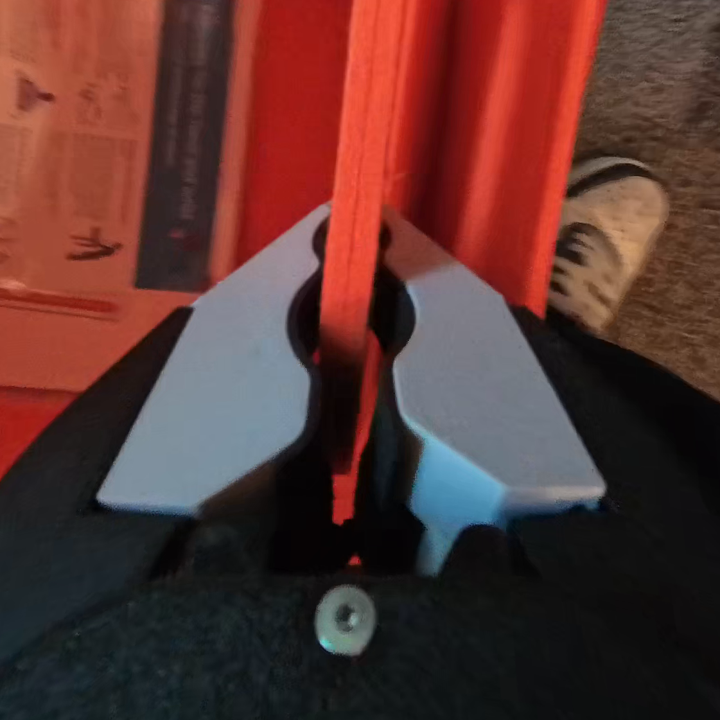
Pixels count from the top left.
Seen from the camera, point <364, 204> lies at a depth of 9 cm.
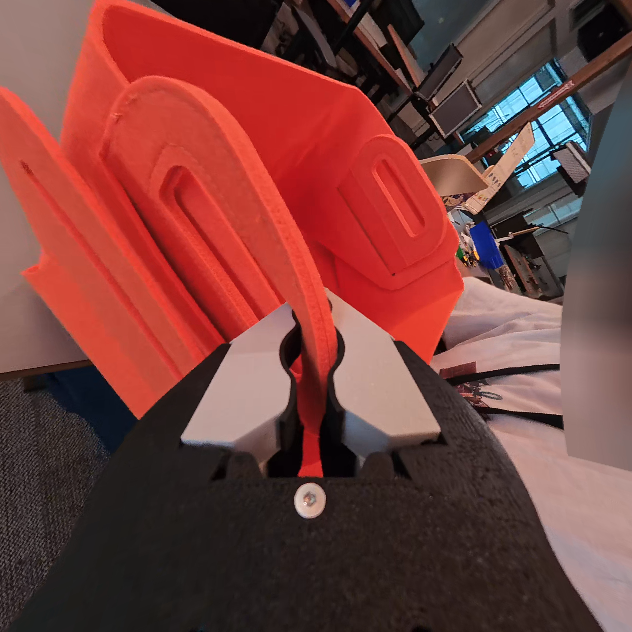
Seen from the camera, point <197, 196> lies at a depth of 12 cm.
